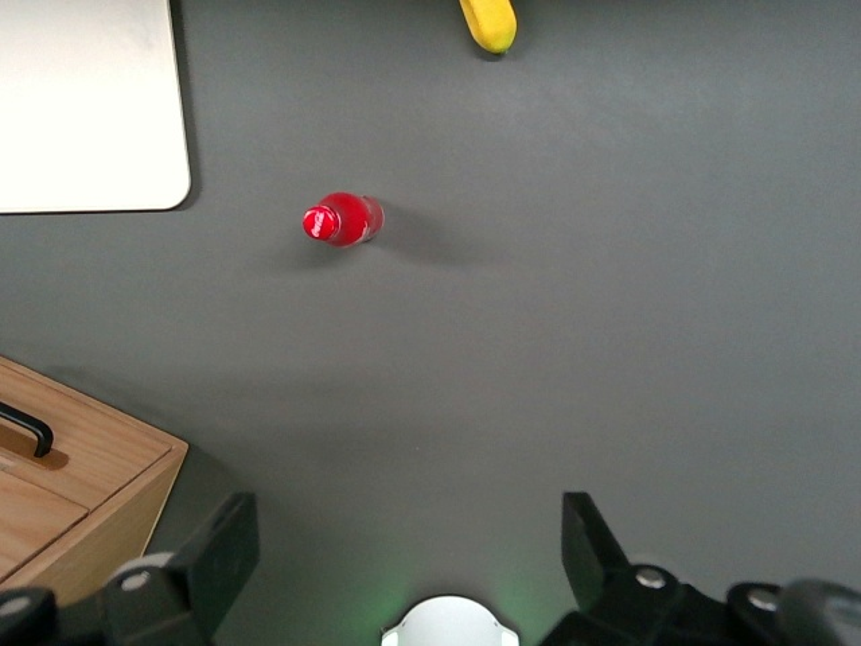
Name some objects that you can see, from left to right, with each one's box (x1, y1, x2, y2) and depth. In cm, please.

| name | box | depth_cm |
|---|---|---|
| wooden drawer cabinet | [0, 358, 187, 604] | 52.1 |
| silver laptop | [0, 0, 191, 213] | 58.6 |
| red bottle | [303, 192, 385, 248] | 45.6 |

